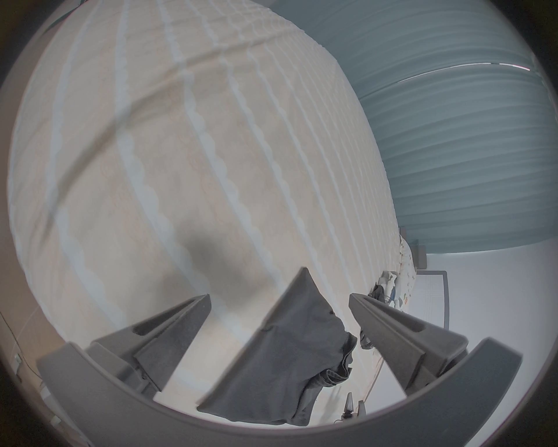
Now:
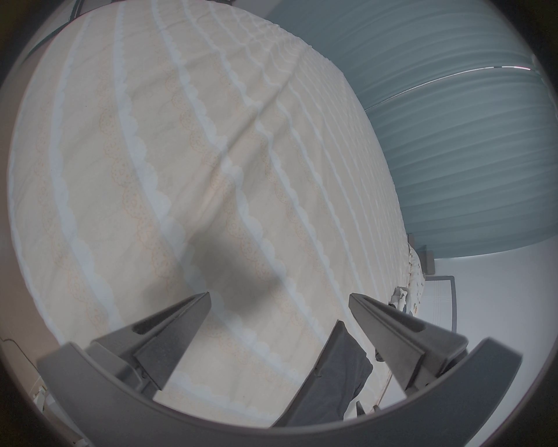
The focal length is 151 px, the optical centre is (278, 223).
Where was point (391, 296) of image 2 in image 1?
[379, 278]
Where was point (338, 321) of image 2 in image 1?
[304, 270]
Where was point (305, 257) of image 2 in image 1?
[256, 166]
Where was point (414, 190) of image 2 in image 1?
[408, 181]
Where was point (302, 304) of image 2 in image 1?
[246, 218]
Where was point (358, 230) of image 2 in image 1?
[335, 179]
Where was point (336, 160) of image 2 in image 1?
[311, 107]
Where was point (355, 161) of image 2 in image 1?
[337, 120]
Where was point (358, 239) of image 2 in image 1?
[335, 188]
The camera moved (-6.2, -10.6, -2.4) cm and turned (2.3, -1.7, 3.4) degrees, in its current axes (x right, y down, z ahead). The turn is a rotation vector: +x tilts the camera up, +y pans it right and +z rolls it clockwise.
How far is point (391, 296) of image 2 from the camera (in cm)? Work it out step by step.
Match in image 1: (379, 278)
Lens distortion: too large to triangulate
Depth ≈ 53.0 cm
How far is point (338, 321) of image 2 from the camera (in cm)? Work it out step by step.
Match in image 1: (304, 270)
Lens distortion: too large to triangulate
Depth ≈ 24.0 cm
